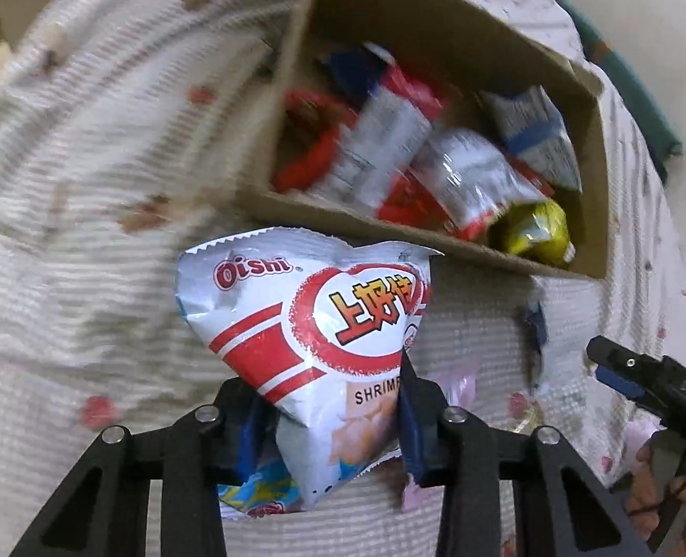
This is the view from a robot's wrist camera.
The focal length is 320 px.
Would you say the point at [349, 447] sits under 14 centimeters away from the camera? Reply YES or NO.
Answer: YES
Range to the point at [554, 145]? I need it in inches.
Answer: 8.0 inches
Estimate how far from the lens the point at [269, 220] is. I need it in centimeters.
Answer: 19.1 centimeters
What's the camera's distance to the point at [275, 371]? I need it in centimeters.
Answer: 7.1 centimeters
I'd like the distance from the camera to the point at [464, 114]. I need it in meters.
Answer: 0.268 meters
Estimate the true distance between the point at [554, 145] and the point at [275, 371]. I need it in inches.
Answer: 10.2 inches
